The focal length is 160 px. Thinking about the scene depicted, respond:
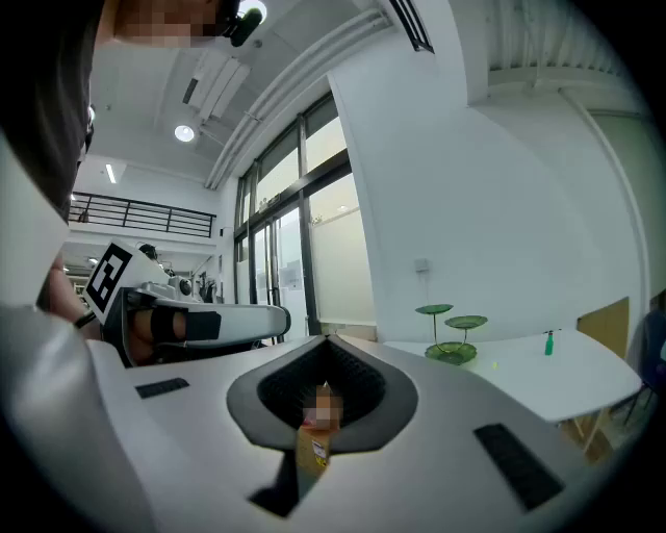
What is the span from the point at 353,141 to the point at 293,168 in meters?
1.526

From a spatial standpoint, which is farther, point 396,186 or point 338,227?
point 338,227

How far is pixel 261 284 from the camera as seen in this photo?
9.111ft

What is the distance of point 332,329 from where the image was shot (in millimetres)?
1822

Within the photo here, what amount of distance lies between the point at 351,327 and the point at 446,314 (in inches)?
40.41

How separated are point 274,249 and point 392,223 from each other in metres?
2.017

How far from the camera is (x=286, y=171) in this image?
2656 millimetres

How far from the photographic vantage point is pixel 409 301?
100.7cm

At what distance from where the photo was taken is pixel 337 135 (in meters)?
1.949

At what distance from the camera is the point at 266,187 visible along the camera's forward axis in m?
3.084

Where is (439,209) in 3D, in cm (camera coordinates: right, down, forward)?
(74.1, -35.1, 90.5)

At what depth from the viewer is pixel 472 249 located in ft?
2.539

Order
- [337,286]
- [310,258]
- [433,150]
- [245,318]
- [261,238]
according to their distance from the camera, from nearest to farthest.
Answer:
1. [245,318]
2. [433,150]
3. [337,286]
4. [310,258]
5. [261,238]

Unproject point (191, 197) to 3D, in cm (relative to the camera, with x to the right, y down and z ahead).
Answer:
(-431.5, -201.7, 376.6)

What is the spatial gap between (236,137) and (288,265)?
369.2cm

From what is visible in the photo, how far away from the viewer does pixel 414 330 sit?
0.963 meters

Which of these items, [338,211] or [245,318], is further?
[338,211]
